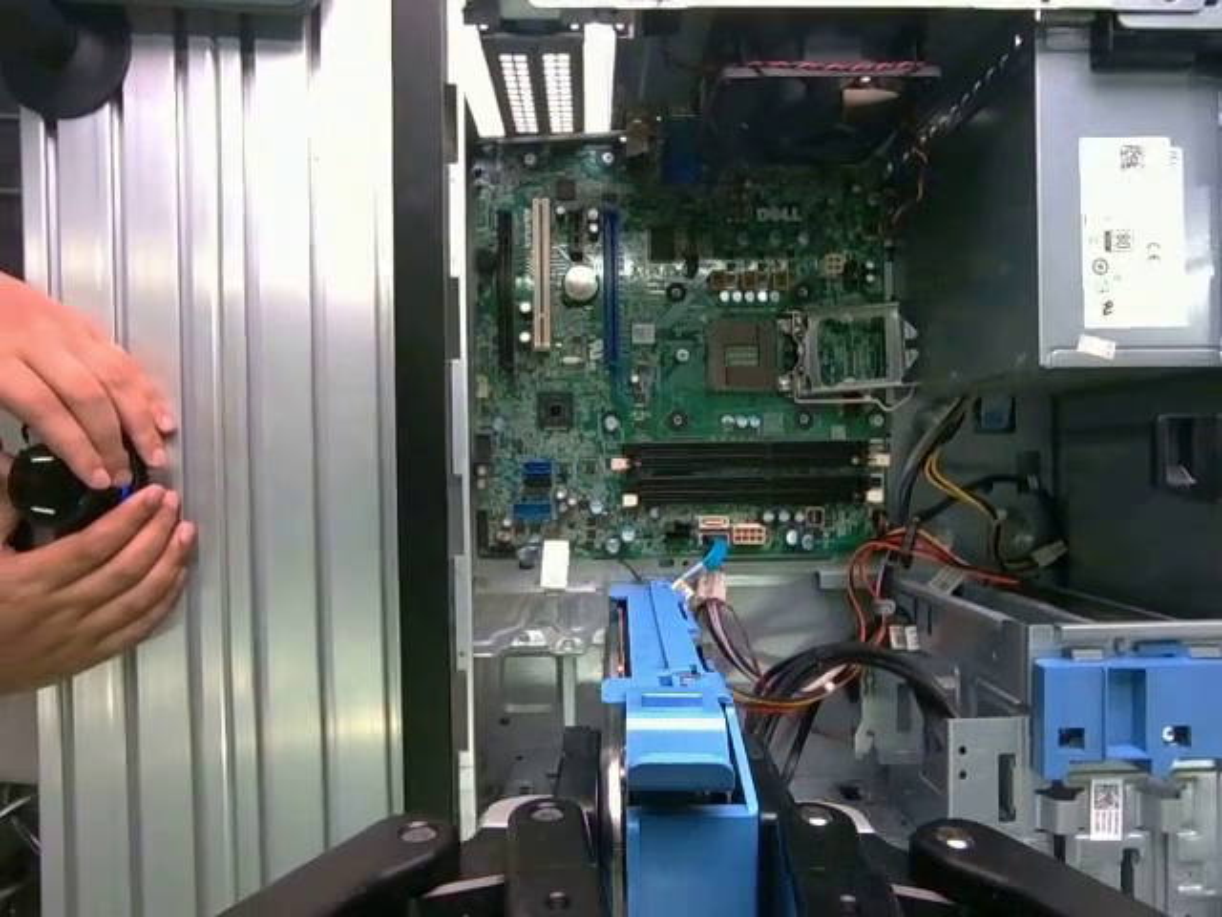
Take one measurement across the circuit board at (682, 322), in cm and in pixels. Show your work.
True span ≈ 22.0 cm
Opposite edges: (681, 183), (685, 556)
Span in pixels = √((685 - 681)² + (556 - 183)²) = 373 px
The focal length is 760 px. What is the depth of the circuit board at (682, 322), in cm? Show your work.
Depth = focal length · true span / span in pixels = 760 · 22.0 / 373 = 44.8 cm
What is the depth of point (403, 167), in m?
0.285
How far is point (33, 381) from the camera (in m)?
0.394
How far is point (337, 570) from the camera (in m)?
0.461
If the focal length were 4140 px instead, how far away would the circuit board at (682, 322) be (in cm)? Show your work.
Depth = focal length · true span / span in pixels = 4140 · 22.0 / 373 = 244.2 cm
